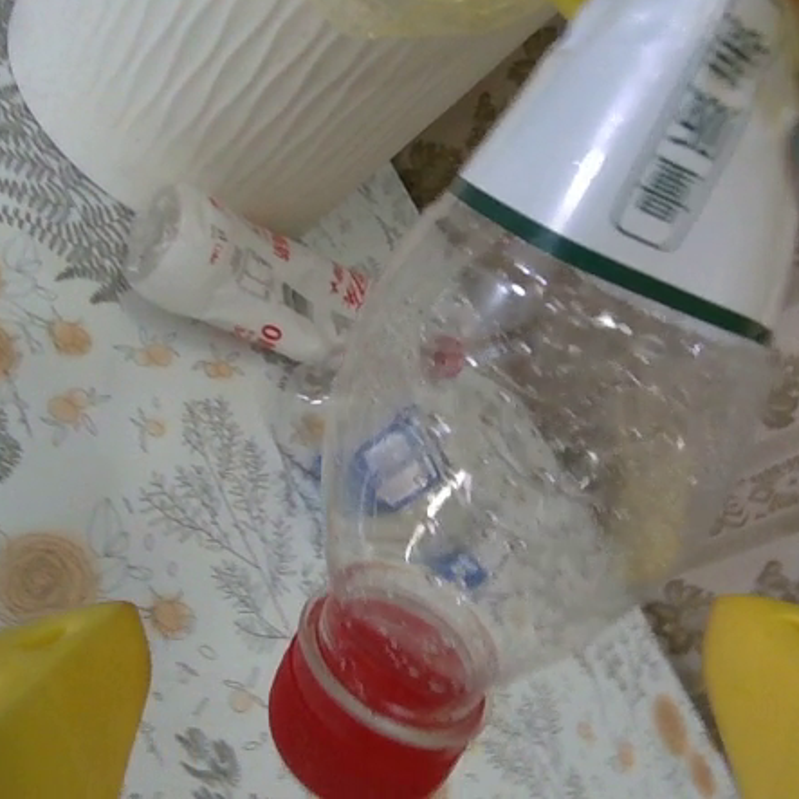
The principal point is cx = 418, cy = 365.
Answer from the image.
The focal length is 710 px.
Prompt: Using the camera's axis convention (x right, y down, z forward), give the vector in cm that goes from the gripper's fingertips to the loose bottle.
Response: (-10.1, -8.5, 26.5)

